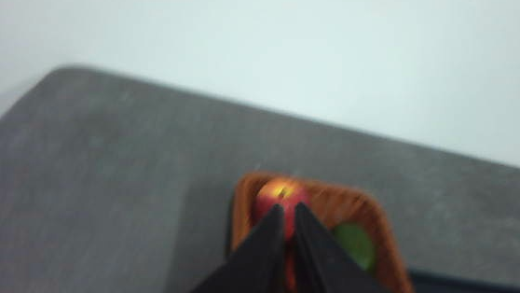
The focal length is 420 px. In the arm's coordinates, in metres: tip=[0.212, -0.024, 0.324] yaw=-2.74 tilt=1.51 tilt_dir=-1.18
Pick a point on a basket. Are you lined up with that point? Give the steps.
Basket: at (376, 212)
Spot straight below the gripper: below the picture
Error right in the picture ≈ 0.173 m
Error up in the picture ≈ 0.346 m
Picture right, in the arm's axes = (cos(yaw), sin(yaw)) = (cos(-2.74), sin(-2.74)) = (-0.920, -0.391)
Picture up, in the arm's axes = (-sin(yaw), cos(yaw)) = (0.391, -0.920)
Move = error right × picture right + error up × picture up = 0.173 × (-0.920, -0.391) + 0.346 × (0.391, -0.920) = (-0.024, -0.386) m
New position = tip + move = (0.212, -0.024) + (-0.024, -0.386) = (0.188, -0.410) m
Distance to move = √((-0.024)² + (-0.386)²) = 0.387 m
Lined up (within 0.02 m)? 0.387 ≥ 0.02, so no
